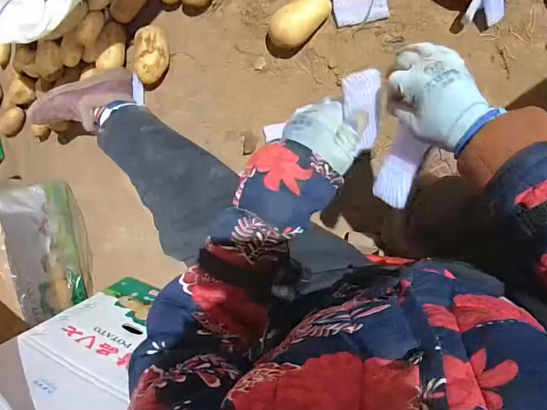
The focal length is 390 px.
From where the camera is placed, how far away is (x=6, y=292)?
61.6cm

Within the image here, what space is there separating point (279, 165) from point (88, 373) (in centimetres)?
42.0

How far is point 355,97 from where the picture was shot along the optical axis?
1.236ft

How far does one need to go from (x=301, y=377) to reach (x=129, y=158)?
0.580 meters

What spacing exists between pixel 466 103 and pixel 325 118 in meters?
0.144

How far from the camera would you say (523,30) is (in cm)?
55.9

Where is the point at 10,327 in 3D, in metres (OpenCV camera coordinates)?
(-0.525, 0.220, 0.620)

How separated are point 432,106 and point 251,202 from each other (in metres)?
0.195

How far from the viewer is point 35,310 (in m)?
0.787

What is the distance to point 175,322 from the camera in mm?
351

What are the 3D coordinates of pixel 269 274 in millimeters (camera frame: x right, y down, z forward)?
(-5, 72, 404)

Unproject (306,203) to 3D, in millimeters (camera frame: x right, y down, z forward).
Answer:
(33, -2, 383)

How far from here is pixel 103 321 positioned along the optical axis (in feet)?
2.236

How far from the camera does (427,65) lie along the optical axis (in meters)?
0.330

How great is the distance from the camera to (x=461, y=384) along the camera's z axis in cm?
18.3

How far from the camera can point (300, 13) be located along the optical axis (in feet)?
2.049
